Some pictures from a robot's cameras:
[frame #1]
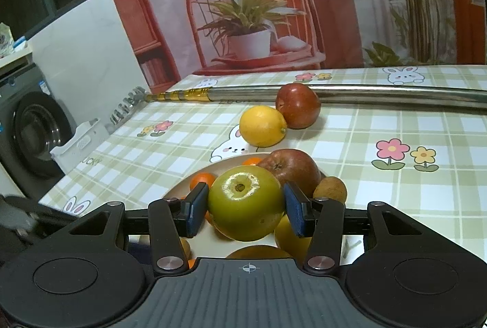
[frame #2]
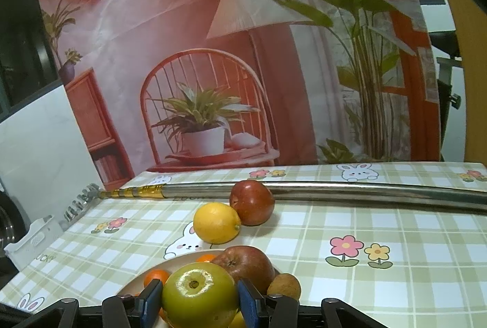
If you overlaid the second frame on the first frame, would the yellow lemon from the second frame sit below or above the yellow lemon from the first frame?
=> below
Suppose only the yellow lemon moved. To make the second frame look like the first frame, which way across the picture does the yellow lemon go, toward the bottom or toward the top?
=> toward the top
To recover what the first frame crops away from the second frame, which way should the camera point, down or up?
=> up
